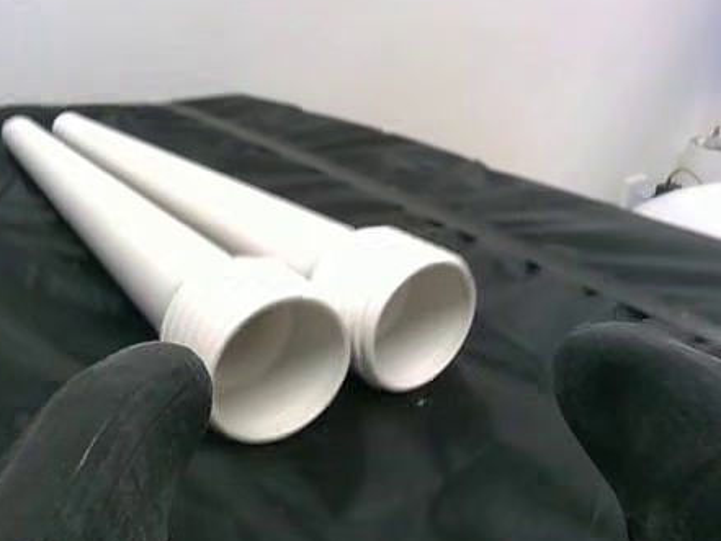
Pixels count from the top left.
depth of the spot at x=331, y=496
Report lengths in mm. around 180mm
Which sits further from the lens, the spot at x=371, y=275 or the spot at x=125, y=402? the spot at x=371, y=275
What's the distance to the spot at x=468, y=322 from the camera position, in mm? around 228mm
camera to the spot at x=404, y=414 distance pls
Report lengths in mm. around 216mm
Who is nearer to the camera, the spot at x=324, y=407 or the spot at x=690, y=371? the spot at x=690, y=371
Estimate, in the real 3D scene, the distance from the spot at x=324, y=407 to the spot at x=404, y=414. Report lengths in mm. around 30mm
